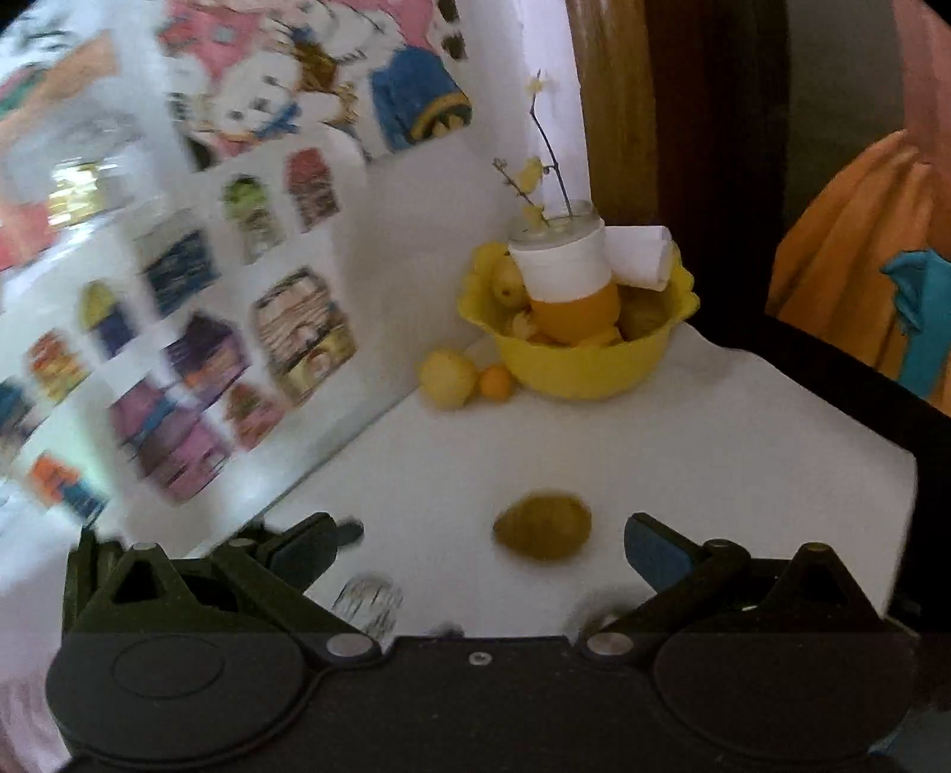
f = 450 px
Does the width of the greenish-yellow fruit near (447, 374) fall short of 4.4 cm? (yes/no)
no
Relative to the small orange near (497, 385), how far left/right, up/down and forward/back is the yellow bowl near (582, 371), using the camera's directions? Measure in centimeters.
right 6.8 cm / up 0.8 cm / back 6.4 cm
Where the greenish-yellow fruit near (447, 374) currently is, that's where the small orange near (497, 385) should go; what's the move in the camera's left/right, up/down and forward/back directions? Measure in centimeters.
left 4.7 cm / up 1.0 cm / back 0.8 cm
